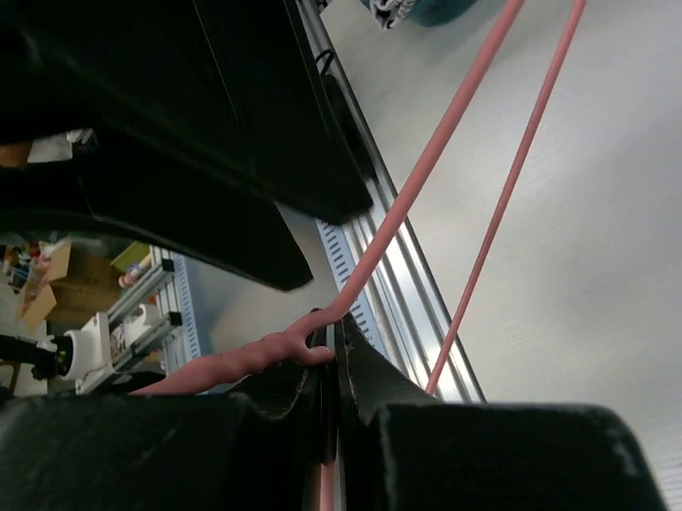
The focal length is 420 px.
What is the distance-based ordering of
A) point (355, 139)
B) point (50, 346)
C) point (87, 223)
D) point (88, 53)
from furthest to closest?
1. point (50, 346)
2. point (355, 139)
3. point (87, 223)
4. point (88, 53)

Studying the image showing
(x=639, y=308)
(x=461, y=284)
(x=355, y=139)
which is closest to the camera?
(x=639, y=308)

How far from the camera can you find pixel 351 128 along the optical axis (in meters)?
0.60

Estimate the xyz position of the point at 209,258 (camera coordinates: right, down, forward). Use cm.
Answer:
(-4.7, 0.0, 14.9)

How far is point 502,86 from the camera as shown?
466 millimetres

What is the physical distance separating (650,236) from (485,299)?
6.18 inches

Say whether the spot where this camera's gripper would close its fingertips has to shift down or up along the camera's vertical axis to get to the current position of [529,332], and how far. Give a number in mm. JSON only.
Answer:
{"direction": "down", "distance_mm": 53}

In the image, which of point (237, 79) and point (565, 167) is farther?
point (565, 167)

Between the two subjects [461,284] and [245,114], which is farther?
[461,284]

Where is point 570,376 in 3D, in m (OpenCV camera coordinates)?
(0.213, 0.109, 0.384)

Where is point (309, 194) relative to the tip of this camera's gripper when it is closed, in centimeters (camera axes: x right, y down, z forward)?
(-0.4, -3.6, -4.8)

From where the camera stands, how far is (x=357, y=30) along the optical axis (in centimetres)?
62.6

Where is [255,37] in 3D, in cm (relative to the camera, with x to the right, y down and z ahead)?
(-2.2, -5.8, 10.8)

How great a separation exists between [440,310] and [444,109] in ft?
0.80

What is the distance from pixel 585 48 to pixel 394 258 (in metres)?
0.30

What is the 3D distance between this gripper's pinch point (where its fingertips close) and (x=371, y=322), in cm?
39.2

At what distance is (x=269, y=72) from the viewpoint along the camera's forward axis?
0.11 meters

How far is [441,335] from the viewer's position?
0.47 m

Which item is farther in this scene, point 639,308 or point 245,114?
point 639,308

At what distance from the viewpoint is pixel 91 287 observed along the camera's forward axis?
250.0cm

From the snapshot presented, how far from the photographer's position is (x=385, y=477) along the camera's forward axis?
31mm

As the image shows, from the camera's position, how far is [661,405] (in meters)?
0.34

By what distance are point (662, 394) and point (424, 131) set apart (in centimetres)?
36.5

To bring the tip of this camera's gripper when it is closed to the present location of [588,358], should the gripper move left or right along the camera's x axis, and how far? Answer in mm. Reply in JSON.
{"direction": "right", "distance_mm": 229}

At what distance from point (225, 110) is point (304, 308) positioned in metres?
0.52

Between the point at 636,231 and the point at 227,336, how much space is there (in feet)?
1.97

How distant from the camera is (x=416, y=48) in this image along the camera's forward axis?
55.1 cm
